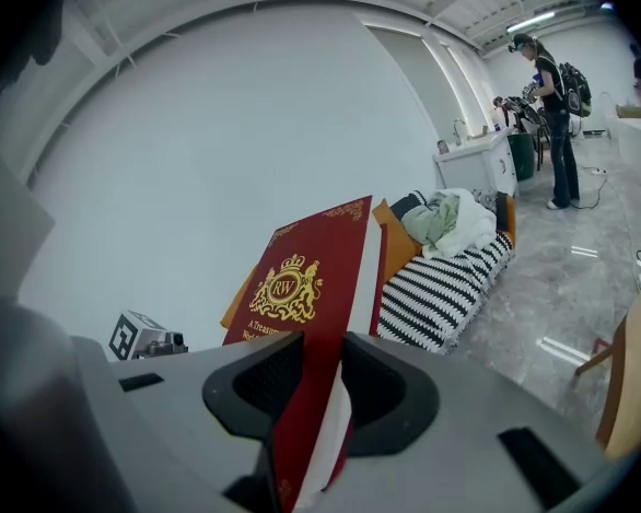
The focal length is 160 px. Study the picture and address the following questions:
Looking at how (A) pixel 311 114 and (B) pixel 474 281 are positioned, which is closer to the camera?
(B) pixel 474 281

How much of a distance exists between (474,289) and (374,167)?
0.900 meters

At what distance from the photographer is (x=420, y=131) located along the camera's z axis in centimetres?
103.4

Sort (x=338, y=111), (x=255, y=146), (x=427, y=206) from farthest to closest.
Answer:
(x=427, y=206), (x=338, y=111), (x=255, y=146)

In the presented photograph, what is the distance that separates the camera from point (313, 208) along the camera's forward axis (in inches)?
34.89

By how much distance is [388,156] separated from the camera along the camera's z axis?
3.283 ft

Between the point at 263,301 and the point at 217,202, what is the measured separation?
741 mm

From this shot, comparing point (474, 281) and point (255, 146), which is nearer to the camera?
point (474, 281)

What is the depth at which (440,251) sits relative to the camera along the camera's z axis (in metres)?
0.754

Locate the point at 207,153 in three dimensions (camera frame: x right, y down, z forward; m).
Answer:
(-0.522, -0.465, 0.600)

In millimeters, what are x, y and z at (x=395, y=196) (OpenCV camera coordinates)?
(531, -428, 1071)

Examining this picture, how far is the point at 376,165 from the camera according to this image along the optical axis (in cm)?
98.3

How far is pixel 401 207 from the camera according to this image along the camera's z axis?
1.032m

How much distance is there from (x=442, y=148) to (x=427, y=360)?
1.682 m

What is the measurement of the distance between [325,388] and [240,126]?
980 millimetres

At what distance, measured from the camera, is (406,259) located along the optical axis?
88.7 centimetres

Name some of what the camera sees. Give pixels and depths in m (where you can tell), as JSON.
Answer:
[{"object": "cover", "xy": [294, 302], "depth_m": 0.132}, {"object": "person", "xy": [552, 106]}]

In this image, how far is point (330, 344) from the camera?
0.108 m
